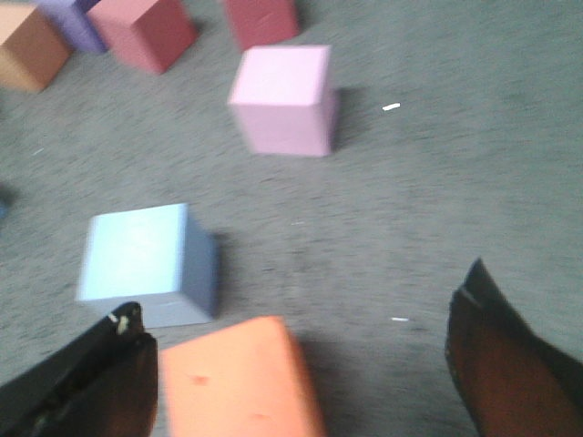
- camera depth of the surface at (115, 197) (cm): 37.8
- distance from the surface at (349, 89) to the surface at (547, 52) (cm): 16.8
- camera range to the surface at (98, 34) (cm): 47.3
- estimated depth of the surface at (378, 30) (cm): 43.6
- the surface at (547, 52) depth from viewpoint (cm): 38.3
